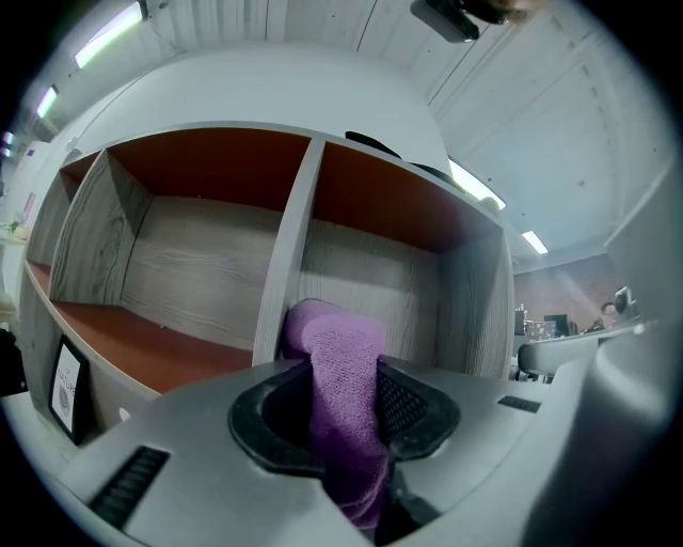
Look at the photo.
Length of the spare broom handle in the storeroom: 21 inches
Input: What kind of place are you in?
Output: An indoor room, possibly an office or workshop
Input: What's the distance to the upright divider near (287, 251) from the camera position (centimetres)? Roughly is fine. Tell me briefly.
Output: About 9 centimetres from the camera.
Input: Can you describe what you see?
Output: My gripper is holding a purple cloth in front of an open shelving unit with empty wood-grain compartments, in a room with a white ceiling and strip lights.
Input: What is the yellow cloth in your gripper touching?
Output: The cloth in my gripper is purple, not yellow, and it reaches into the right-hand compartment of the shelving unit.
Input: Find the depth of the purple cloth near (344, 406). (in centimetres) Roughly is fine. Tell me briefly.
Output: The purple cloth near (344, 406) sits about 7 centimetres away.
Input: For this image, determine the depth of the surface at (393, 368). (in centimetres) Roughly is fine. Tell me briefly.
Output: Maybe 8 centimetres.
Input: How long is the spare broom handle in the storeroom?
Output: 21 inches
